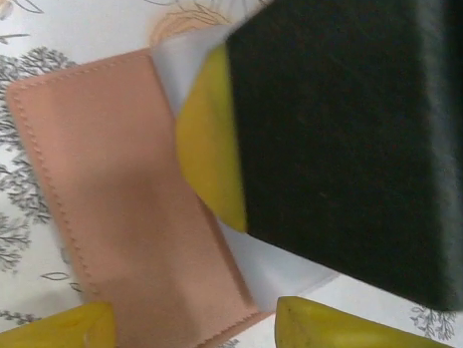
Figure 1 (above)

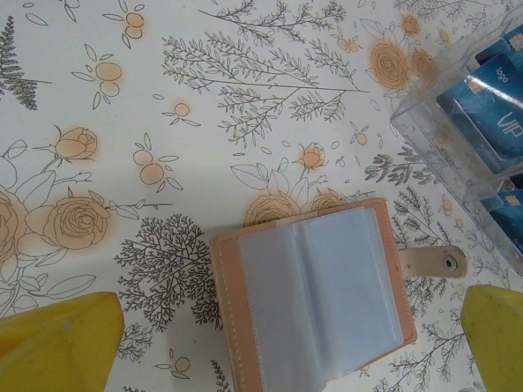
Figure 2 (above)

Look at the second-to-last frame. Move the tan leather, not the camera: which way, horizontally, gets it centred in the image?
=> right
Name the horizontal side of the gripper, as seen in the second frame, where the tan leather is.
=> right
